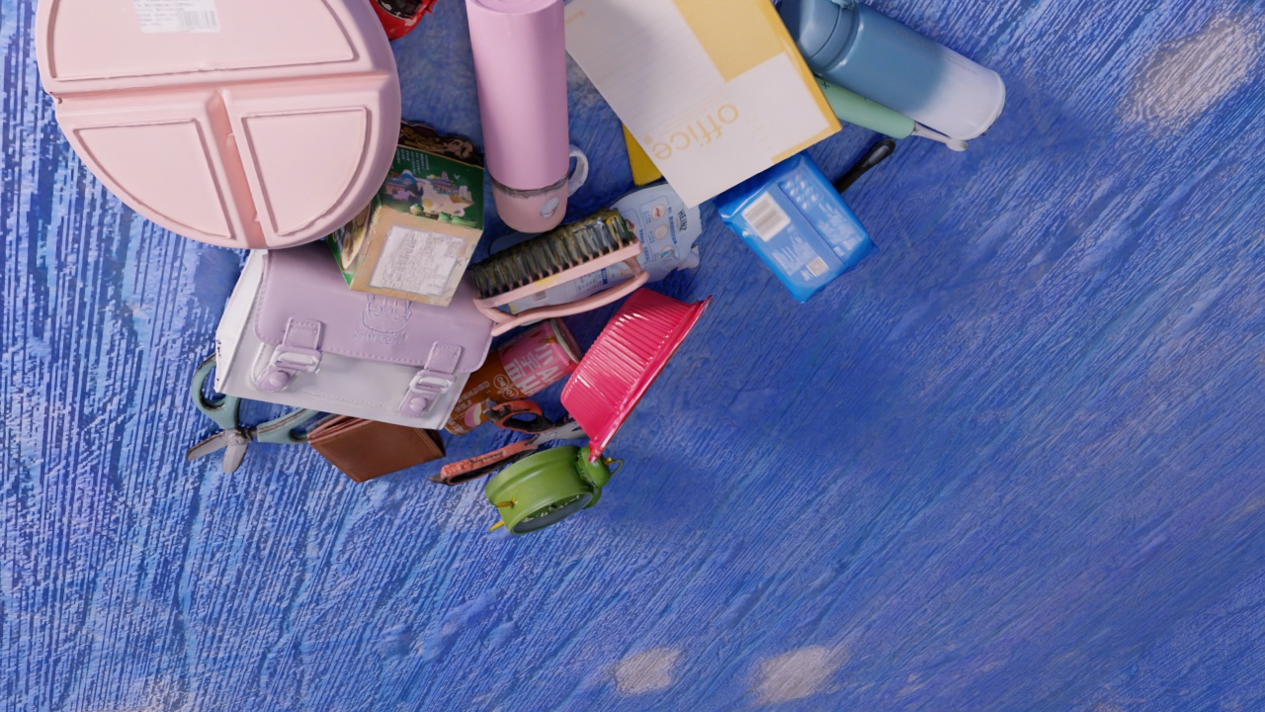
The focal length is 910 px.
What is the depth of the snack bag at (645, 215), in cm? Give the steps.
Endpoints: (500, 308), (697, 247)
True size ≈ 18.5 cm
Apparent size = √((697 - 500)² + (308 - 247)²) = 206 px
Distance = focal length · true size / apparent size = 910 · 18.5 / 206 = 81.7 cm
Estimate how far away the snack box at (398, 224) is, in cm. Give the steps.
Endpoints: (453, 134), (375, 294)
True size ≈ 13.5 cm
Apparent size = √((453 - 375)² + (294 - 134)²) = 178 px
Distance = focal length · true size / apparent size = 910 · 13.5 / 178 = 69.0 cm
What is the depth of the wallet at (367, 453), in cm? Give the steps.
Endpoints: (306, 436), (442, 457)
True size ≈ 13.7 cm
Apparent size = √((442 - 306)² + (457 - 436)²) = 138 px
Distance = focal length · true size / apparent size = 910 · 13.7 / 138 = 90.3 cm
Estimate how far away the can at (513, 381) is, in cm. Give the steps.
Endpoints: (445, 425), (580, 348)
True size ≈ 15.0 cm
Apparent size = √((580 - 445)² + (425 - 348)²) = 155 px
Distance = focal length · true size / apparent size = 910 · 15.0 / 155 = 88.1 cm
